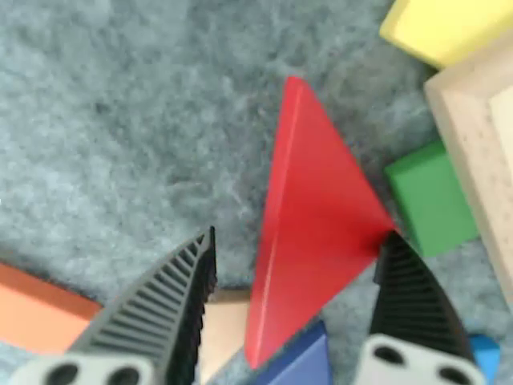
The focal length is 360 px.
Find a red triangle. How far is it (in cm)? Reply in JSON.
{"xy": [326, 222], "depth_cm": 10.7}
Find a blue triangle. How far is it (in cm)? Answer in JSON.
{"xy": [303, 364], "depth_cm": 13.5}
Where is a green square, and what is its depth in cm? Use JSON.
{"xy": [438, 220], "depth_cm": 11.2}
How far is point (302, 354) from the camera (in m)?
0.133
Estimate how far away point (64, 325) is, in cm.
12.1
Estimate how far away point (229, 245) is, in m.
0.121
